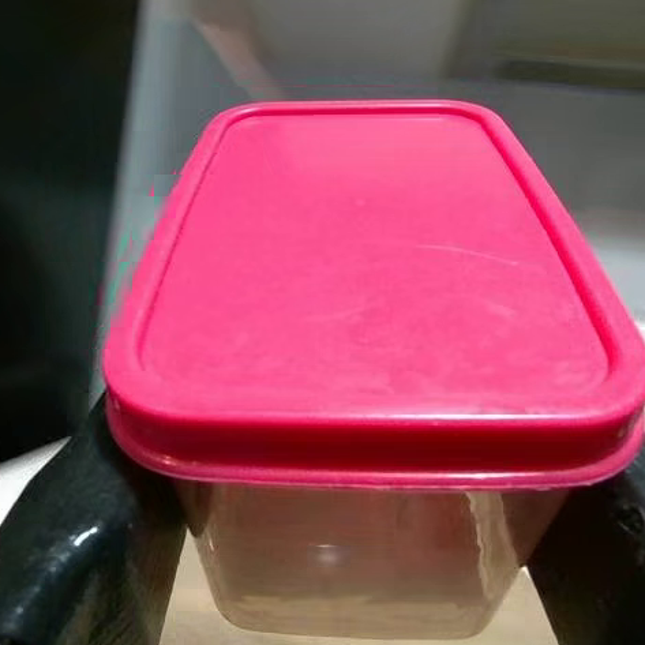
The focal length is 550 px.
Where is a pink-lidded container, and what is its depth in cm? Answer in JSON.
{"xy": [375, 351], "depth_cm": 6.1}
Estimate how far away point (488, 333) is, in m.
0.063
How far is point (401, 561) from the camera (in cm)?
7.7
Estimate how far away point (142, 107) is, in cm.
83.8
